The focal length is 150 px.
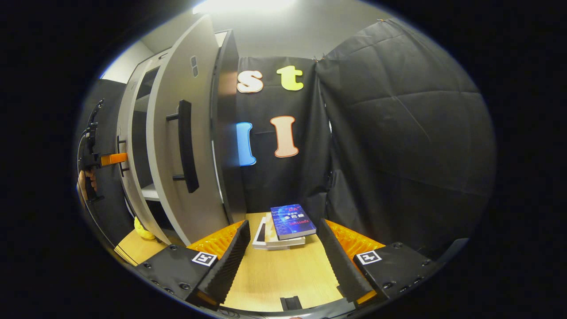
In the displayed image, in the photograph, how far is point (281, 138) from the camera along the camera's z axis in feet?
3.30

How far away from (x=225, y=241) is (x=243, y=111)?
3.270 feet

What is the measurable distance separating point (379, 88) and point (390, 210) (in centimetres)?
67.5

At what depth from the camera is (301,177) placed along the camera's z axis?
3.564ft

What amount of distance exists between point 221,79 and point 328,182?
1.02 metres

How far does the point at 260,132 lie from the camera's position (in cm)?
96.9

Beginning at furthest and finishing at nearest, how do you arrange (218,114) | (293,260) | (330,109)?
(330,109)
(293,260)
(218,114)

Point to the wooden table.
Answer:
(274, 279)

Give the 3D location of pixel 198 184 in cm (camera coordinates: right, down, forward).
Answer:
(-12.9, 3.8, 18.4)

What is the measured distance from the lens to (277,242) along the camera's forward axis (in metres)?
0.52

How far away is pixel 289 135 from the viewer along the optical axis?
101.7 cm

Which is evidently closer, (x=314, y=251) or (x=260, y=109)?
(x=314, y=251)

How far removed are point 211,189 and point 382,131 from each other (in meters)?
0.72

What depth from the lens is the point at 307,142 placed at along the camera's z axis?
1057 mm

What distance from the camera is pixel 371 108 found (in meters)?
0.56

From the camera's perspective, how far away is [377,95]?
0.49 meters

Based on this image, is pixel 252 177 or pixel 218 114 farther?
pixel 252 177

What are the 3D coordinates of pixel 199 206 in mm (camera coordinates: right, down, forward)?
(-172, 100, 238)
